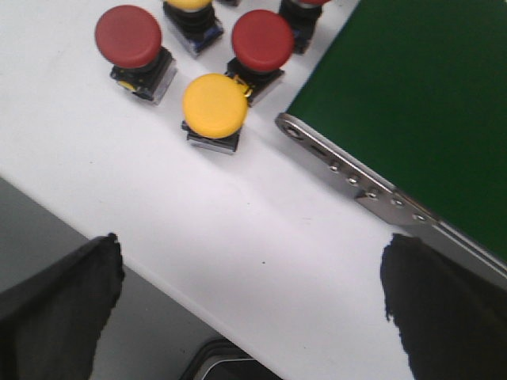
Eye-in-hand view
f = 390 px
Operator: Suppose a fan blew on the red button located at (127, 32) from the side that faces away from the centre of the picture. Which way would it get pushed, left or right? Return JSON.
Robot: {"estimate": "right"}
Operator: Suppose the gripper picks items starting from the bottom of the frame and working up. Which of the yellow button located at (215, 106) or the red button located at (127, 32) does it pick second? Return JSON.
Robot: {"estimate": "the red button"}
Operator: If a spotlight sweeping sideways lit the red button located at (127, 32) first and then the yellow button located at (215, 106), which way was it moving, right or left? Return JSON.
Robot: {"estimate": "right"}
